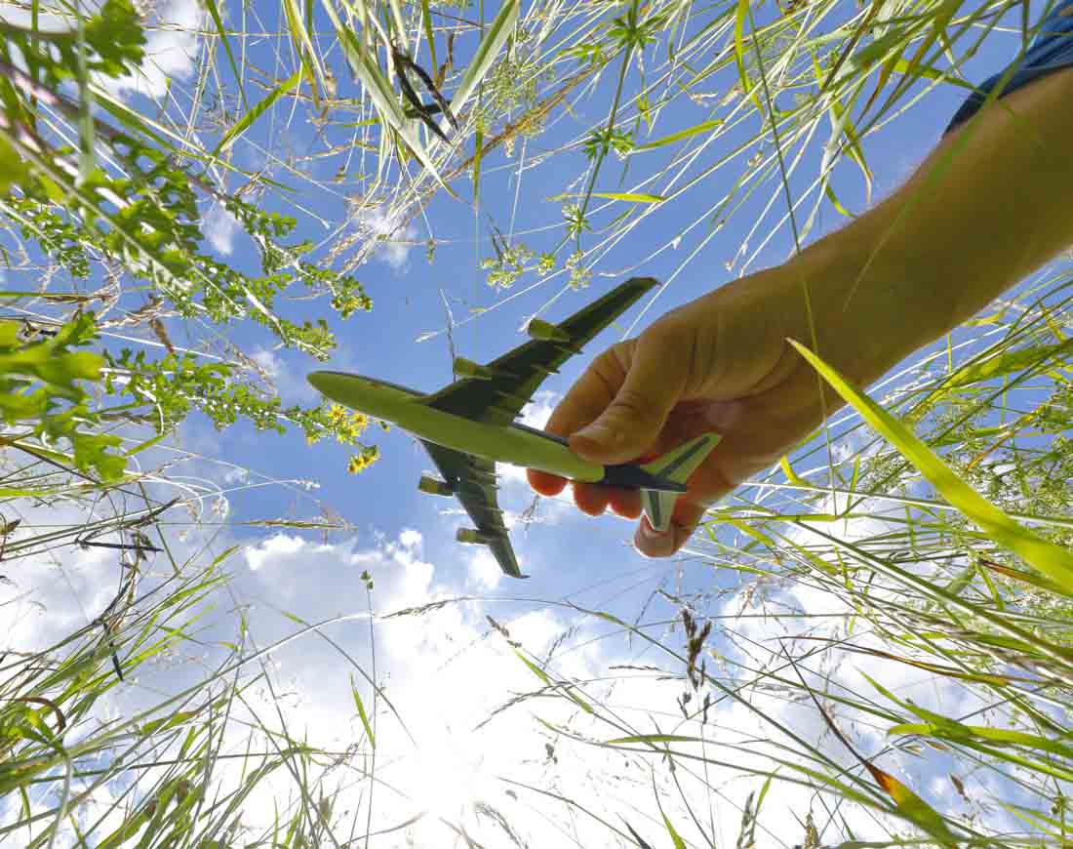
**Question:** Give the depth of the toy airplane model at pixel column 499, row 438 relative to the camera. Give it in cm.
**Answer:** Maybe 23.7 centimetres.

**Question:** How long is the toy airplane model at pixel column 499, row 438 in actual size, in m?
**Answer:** About 0.160 metres, I think.

